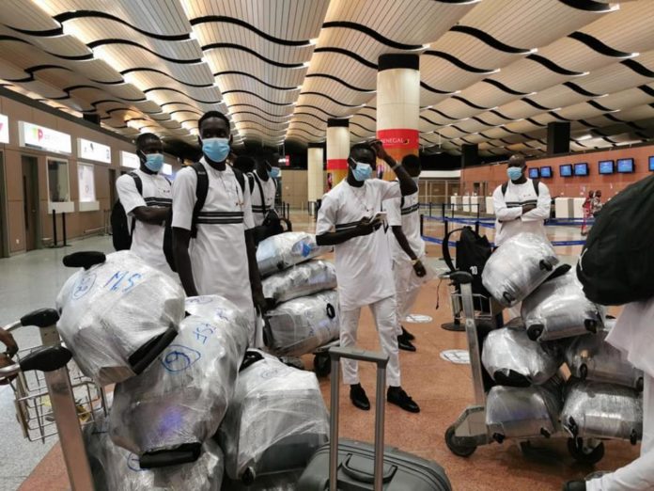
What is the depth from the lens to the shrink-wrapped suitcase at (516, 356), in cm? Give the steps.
Edge pixels: (481, 357), (560, 357)
Physical size parallel to the image plane ≈ 38.2 cm
Apparent size = 560 - 481 = 79 px
Focal length ≈ 500 px
Distance from the camera = focal length * physical size / apparent size = 500 * 38.2 / 79 = 241.8 cm
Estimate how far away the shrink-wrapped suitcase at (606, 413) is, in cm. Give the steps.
Edge pixels: (560, 414), (642, 414)
Physical size parallel to the image plane ≈ 35.5 cm
Apparent size = 642 - 560 = 82 px
Distance from the camera = focal length * physical size / apparent size = 500 * 35.5 / 82 = 216.5 cm
